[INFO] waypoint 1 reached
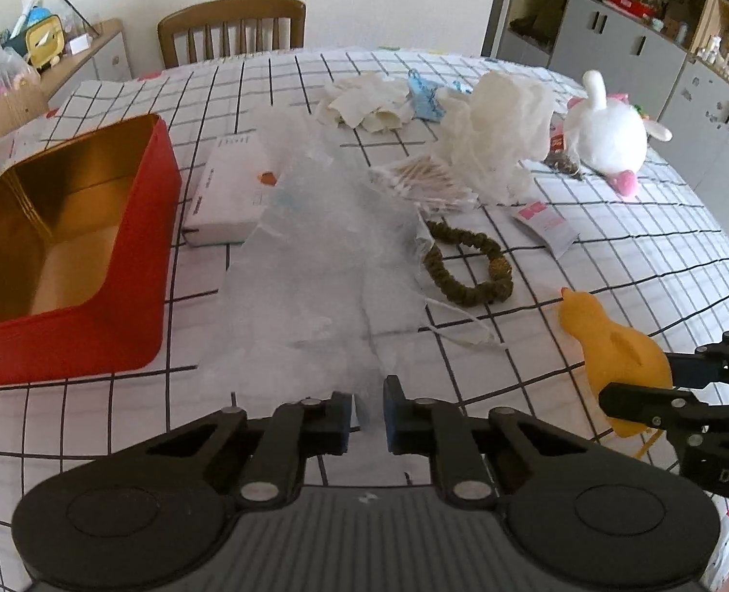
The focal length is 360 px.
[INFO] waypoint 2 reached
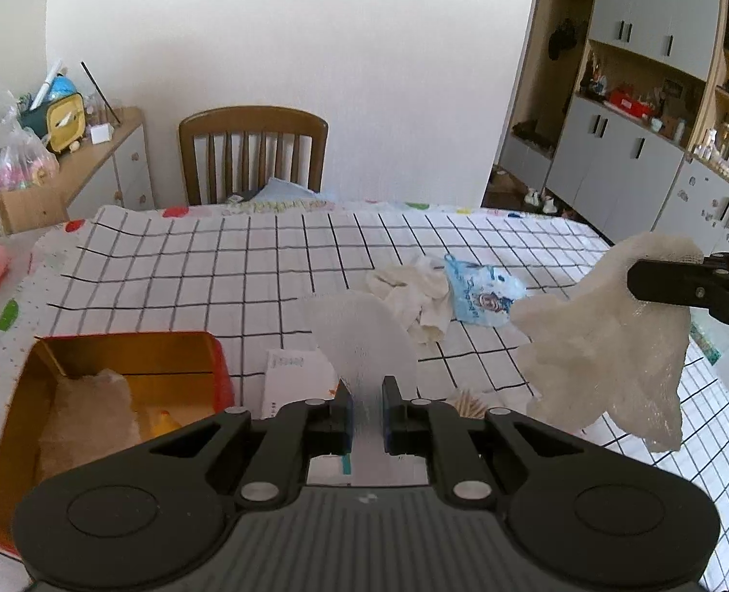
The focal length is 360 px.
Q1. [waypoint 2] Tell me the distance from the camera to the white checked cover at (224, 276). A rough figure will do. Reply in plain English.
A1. The white checked cover at (224, 276) has a depth from the camera of 39 cm.

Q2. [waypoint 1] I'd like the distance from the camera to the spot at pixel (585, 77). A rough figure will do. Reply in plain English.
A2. The distance between the lens and the spot at pixel (585, 77) is 26 cm.

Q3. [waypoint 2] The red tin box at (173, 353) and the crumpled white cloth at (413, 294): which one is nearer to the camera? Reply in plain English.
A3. Between the red tin box at (173, 353) and the crumpled white cloth at (413, 294), the one that comes first in depth is the red tin box.

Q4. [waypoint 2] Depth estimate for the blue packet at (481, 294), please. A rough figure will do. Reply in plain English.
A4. In camera coordinates, the blue packet at (481, 294) has a depth of 41 cm.

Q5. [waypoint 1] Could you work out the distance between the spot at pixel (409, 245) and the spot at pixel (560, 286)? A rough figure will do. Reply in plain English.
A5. distance from the spot at pixel (409, 245) to the spot at pixel (560, 286) is roughly 11 cm

